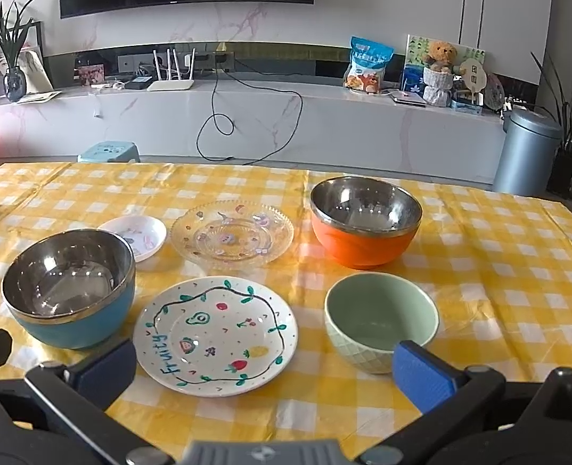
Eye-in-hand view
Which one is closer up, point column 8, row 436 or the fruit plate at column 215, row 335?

point column 8, row 436

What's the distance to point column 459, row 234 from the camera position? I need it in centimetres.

52.4

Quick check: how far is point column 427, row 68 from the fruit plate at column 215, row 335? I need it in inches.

64.6

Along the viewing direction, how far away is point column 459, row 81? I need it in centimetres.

159.2

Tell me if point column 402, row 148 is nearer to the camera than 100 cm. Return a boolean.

false

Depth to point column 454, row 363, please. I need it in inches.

13.1

